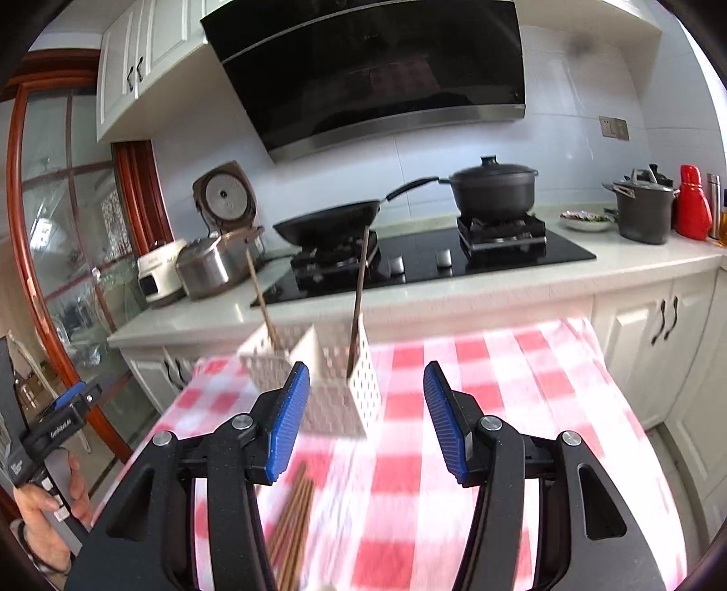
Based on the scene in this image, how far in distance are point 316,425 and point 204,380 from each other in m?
0.360

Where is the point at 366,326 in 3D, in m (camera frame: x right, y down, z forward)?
(0.002, 0.046, 0.511)

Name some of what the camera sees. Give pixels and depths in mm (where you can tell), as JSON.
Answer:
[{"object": "basket", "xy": [336, 382], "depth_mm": 298}, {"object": "grey pot", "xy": [643, 213]}]

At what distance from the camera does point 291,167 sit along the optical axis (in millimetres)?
977

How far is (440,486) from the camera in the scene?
0.250m

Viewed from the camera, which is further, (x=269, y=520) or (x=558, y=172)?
(x=558, y=172)

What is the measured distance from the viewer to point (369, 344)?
21.44 inches

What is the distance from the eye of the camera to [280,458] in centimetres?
7.2

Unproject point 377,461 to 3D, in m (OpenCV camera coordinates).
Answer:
(0.015, 0.196, 0.302)

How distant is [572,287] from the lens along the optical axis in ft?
1.345

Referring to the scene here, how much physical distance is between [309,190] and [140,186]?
0.974 metres

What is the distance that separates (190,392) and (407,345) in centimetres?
48.3

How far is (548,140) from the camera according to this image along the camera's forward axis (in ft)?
2.508

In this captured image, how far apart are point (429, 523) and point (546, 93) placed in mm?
1281

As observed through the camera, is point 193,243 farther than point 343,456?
Yes

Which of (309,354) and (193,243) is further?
(193,243)

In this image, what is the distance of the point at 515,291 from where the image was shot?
0.433 meters

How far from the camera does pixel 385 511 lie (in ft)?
0.775
